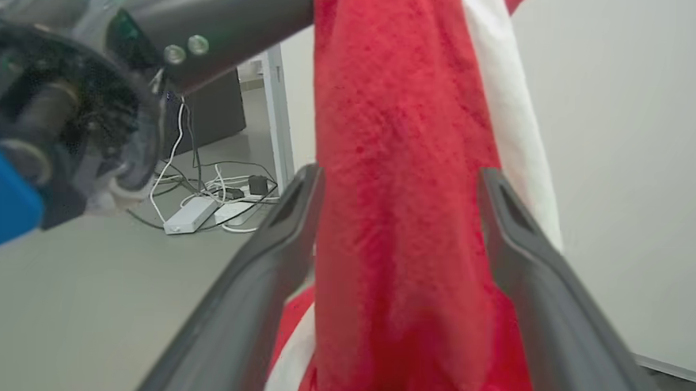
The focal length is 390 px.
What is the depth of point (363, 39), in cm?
10.1
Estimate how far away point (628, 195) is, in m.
0.558
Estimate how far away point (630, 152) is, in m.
0.538
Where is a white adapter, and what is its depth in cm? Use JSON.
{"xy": [195, 213], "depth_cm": 123.4}
